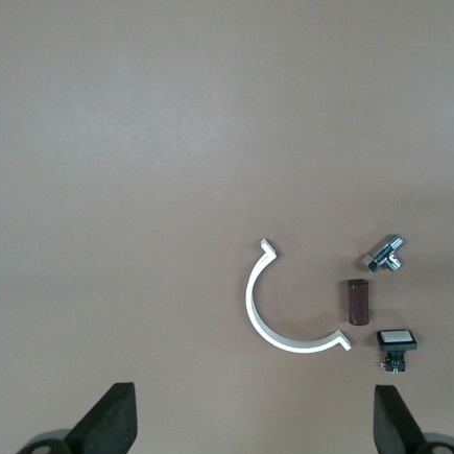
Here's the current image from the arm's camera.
- How should the gripper move laterally to line up with the white curved clamp: to the right or to the left?
- right
- In which horizontal direction in the image should the gripper be moved to increase its clearance from the brown cylinder?
- left
